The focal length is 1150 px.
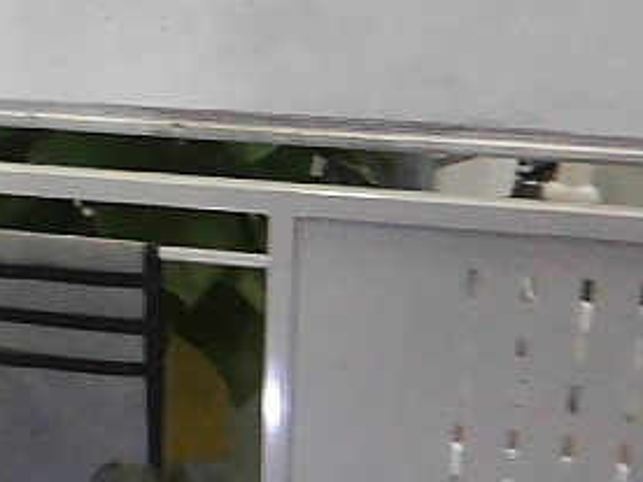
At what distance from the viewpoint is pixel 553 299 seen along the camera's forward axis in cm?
82.9

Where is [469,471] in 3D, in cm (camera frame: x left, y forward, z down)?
(-10.8, 87.8, 17.2)

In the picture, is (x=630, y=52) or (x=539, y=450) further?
(x=539, y=450)

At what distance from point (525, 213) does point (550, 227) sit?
1.9 centimetres

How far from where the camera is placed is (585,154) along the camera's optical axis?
80.2cm

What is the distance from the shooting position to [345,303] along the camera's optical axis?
84.9 cm

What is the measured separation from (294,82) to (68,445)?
0.349m

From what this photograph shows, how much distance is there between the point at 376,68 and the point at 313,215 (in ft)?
0.367

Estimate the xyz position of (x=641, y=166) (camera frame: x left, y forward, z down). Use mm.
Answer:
(-210, 807, -49)

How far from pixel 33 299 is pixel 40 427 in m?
0.111

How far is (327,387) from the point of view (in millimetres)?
870

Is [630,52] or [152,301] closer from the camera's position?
[630,52]

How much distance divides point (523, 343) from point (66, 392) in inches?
13.82

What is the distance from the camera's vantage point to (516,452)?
0.869m

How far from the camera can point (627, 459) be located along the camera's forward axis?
86.0 centimetres

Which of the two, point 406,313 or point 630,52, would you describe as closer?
point 630,52

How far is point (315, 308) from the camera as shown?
2.798 ft

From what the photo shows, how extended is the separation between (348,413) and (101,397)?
0.639 feet

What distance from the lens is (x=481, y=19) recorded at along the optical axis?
781mm

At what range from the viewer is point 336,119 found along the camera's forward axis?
0.818 metres

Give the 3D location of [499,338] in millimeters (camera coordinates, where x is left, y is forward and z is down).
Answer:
(-125, 843, 70)
